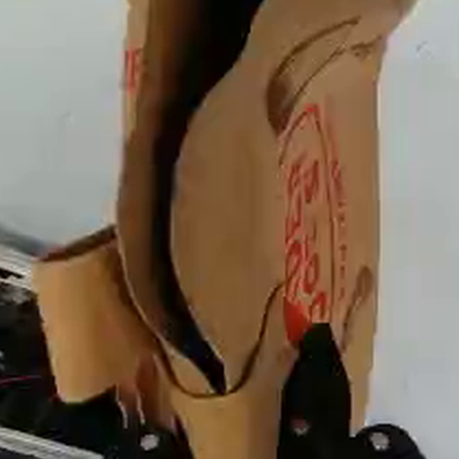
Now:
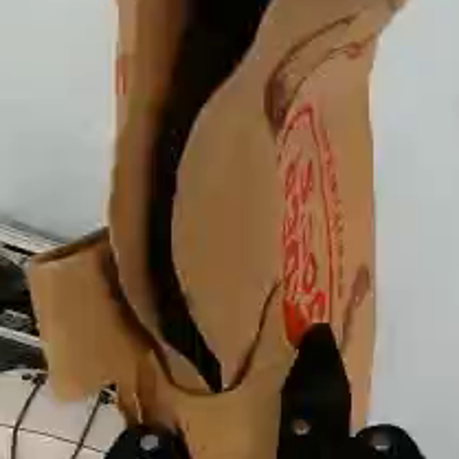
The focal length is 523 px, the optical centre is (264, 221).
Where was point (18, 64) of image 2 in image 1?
out of view
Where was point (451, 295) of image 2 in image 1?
out of view
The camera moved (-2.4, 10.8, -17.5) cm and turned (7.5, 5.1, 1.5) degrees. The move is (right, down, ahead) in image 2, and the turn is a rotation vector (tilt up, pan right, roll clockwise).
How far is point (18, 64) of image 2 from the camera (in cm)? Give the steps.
Same point in image 1: out of view, so can't triangulate
Depth ≈ 77.7 cm
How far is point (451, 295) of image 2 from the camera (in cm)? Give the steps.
Same point in image 1: out of view, so can't triangulate
Depth ≈ 94.6 cm
